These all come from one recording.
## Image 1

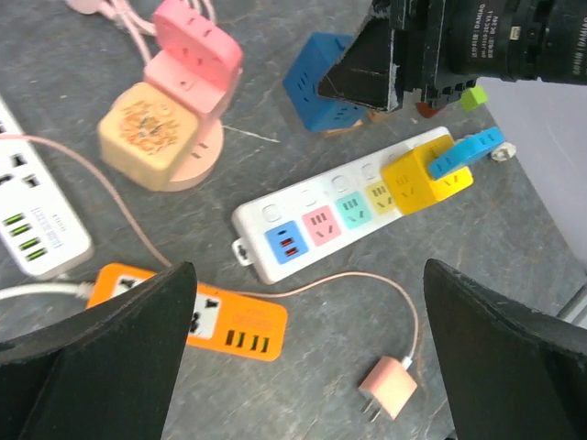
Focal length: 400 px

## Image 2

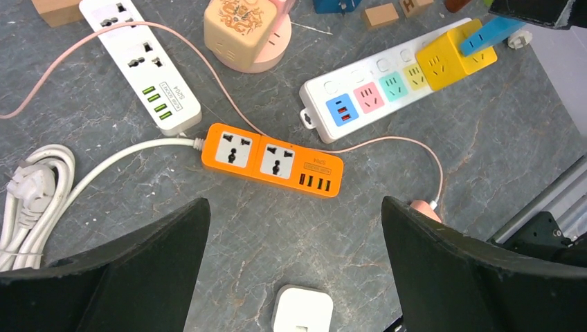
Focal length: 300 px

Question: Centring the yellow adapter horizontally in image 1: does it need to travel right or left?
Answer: right

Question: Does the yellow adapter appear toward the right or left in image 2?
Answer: right

